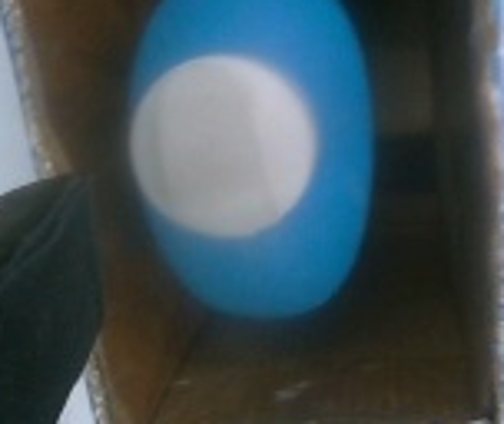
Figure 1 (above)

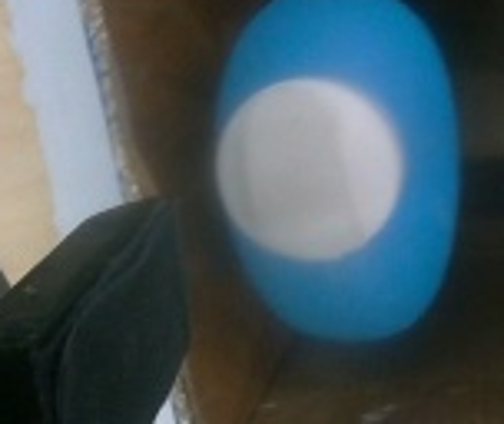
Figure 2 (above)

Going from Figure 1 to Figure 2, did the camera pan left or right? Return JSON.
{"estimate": "left"}
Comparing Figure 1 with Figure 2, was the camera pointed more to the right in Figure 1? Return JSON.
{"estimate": "yes"}
